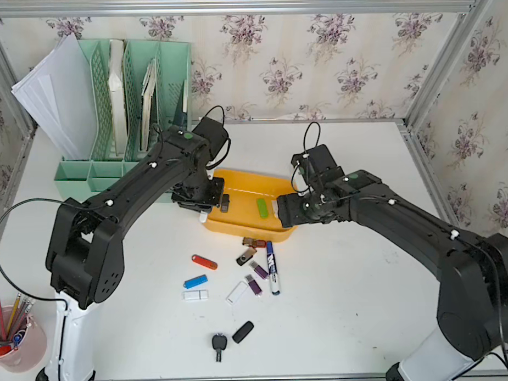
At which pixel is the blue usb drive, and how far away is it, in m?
(201, 280), 0.907 m
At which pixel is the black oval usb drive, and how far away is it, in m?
(248, 326), 0.845 m
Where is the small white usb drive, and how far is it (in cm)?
(188, 295), 88.4 cm
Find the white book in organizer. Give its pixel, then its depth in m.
(116, 82), 0.943 m
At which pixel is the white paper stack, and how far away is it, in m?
(60, 90), 0.960 m
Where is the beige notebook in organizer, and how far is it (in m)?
(149, 84), 1.023 m
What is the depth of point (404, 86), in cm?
119.4
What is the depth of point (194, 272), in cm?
93.5
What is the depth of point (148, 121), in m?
1.060
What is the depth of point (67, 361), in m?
0.605
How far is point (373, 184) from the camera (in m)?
0.637
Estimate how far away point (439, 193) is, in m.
1.131
